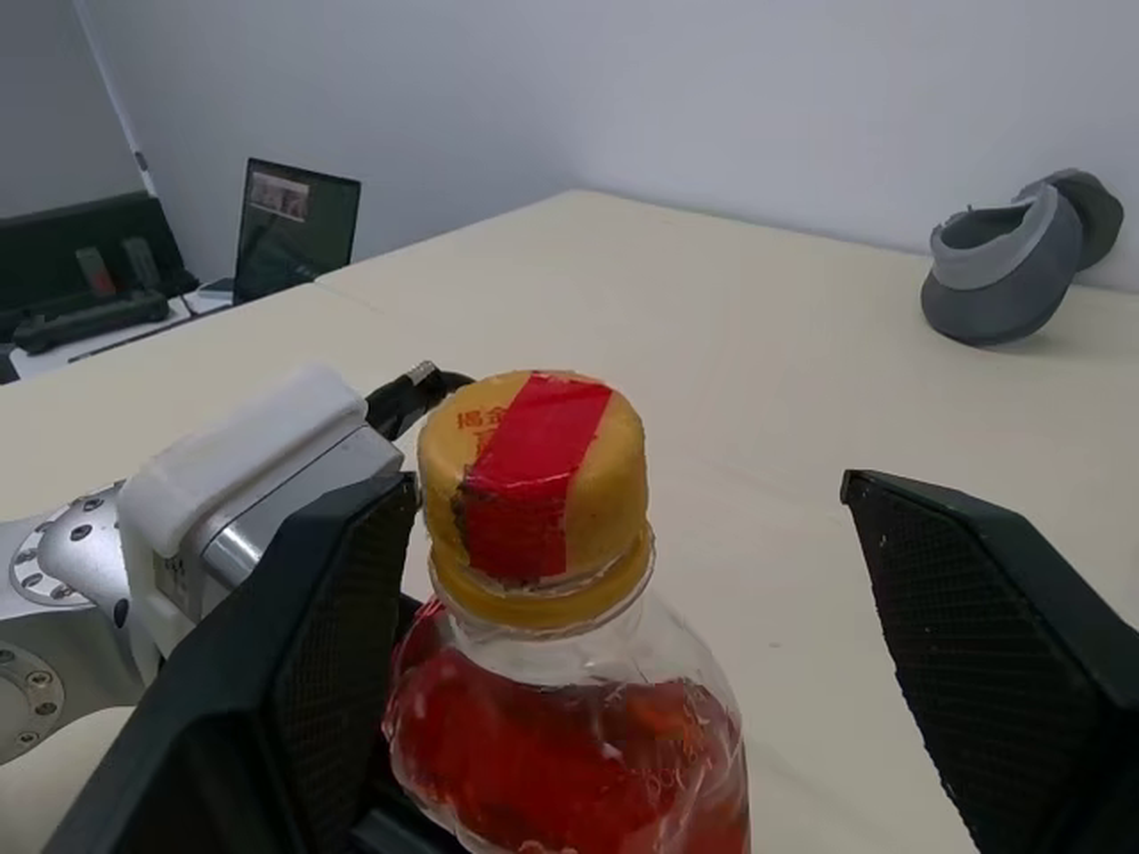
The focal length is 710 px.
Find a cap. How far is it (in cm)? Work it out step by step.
Location: (531, 454)
Edges: (525, 371), (543, 627)
Size in the image = sqrt((543 - 525)^2 + (627 - 371)^2) = 257 px
True size: about 3.2 cm
Depth = focal length * true size / size in the image = 710 * 3.2 / 257 = 8.8 cm
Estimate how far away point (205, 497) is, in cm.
12.3
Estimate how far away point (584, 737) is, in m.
0.10
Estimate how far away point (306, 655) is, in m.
0.06
